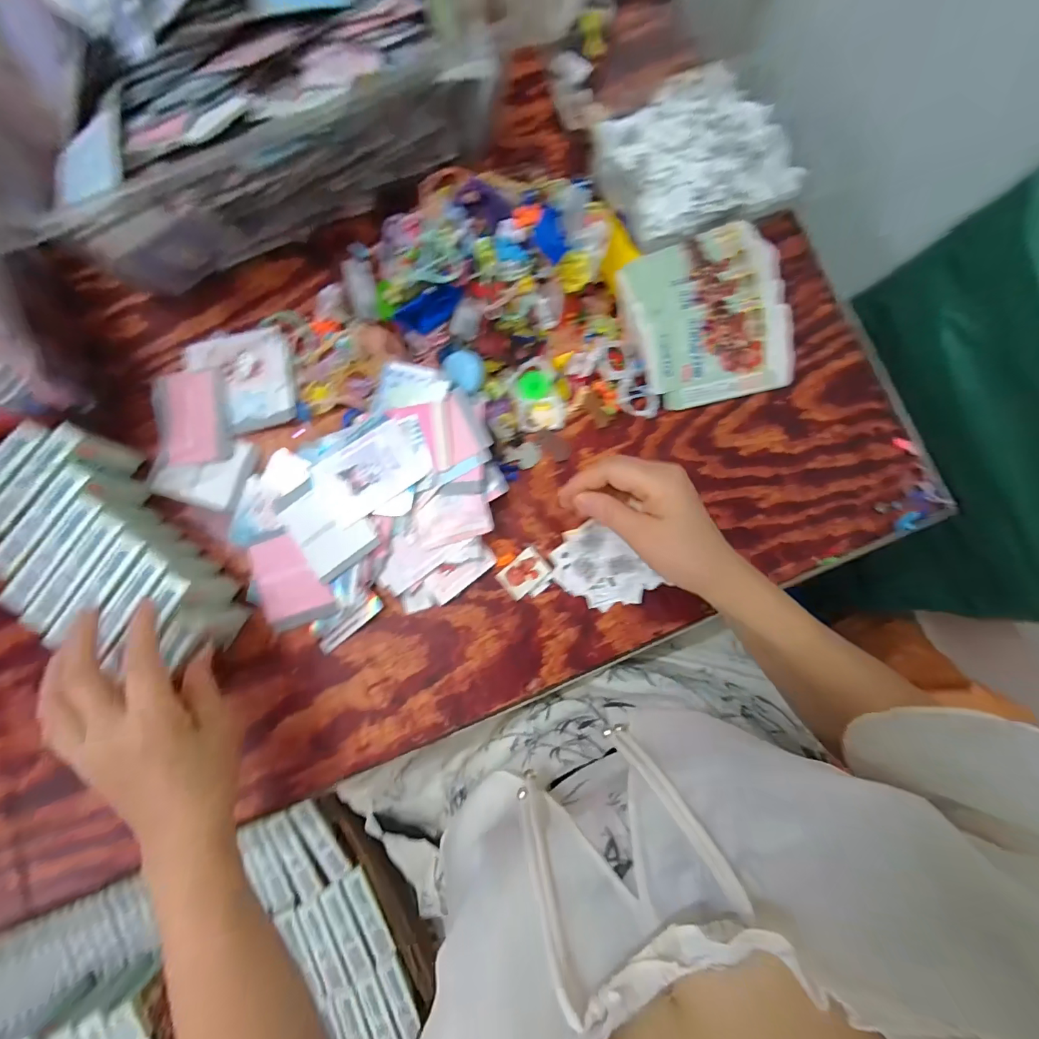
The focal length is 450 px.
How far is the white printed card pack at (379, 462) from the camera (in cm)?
39.6
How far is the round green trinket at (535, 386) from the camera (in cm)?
42.7
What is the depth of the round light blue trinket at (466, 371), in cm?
41.2
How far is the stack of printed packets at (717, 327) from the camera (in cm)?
42.0
